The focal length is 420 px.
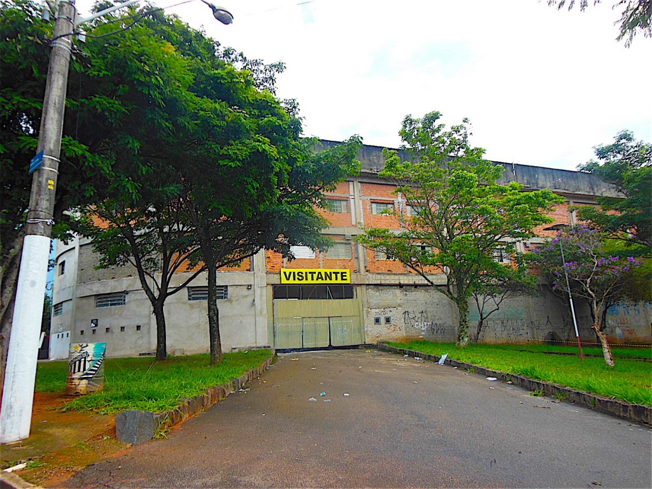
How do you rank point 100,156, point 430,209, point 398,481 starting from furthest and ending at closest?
1. point 430,209
2. point 100,156
3. point 398,481

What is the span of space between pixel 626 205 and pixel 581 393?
34.4ft

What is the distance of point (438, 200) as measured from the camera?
16.9 meters

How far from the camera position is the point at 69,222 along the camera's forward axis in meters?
10.8

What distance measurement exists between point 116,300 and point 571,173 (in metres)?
27.5

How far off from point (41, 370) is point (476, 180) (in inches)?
620

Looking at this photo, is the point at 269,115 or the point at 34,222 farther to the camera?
the point at 269,115

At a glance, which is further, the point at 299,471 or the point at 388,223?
the point at 388,223

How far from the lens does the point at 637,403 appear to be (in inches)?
240

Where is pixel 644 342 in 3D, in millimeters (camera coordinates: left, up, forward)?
(-18171, -5609, 23750)

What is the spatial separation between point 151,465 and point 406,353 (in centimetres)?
1317

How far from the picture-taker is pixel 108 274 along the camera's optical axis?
19.4 m

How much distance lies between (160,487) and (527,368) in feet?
27.1

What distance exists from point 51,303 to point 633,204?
92.2ft

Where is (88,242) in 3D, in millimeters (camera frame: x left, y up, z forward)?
(11374, 107, 19922)

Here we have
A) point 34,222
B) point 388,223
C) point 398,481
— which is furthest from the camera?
point 388,223

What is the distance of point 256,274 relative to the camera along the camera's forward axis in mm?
19312

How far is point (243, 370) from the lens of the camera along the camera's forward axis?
1004 centimetres

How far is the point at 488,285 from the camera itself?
19.3 m

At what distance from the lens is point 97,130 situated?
6816mm

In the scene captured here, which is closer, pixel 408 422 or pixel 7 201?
pixel 408 422

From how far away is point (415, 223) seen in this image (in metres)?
17.8

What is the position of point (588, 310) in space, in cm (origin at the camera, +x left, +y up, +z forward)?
(-1613, -406, 2564)
